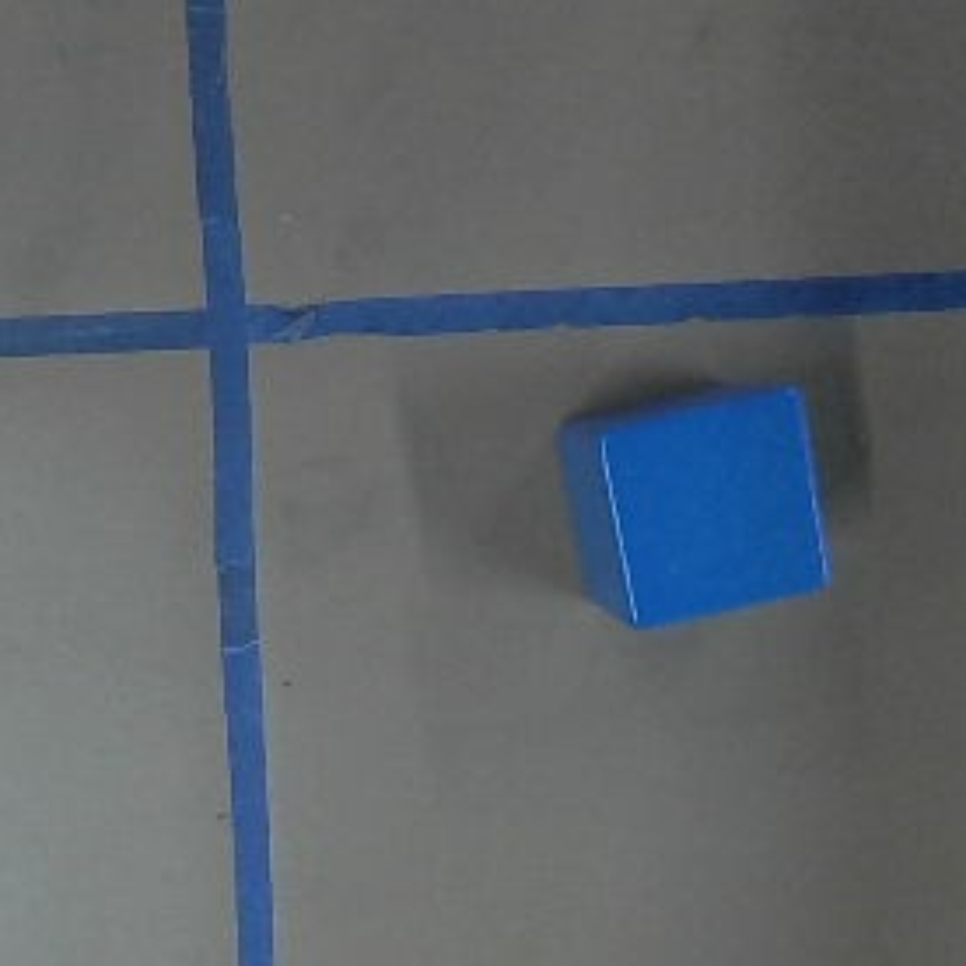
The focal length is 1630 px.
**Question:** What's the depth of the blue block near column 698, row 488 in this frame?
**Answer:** 15.1 in

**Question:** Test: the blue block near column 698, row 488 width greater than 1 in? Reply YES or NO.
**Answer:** YES

